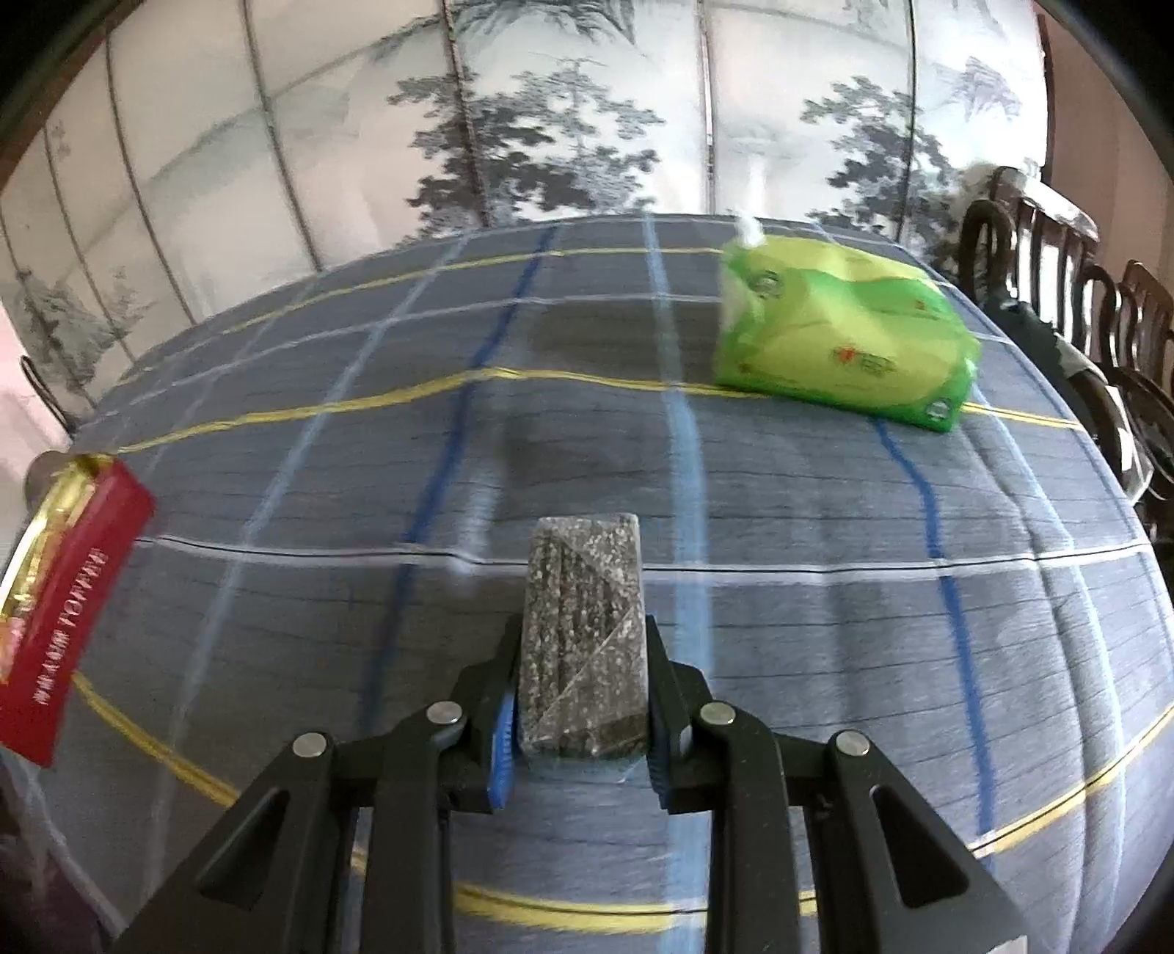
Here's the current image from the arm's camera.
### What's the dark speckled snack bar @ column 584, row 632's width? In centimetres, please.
About 2.6 centimetres, judging by the image.

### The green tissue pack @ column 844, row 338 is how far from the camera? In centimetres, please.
About 16.4 centimetres from the camera.

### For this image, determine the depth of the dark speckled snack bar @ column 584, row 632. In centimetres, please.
Estimated at 9.3 centimetres.

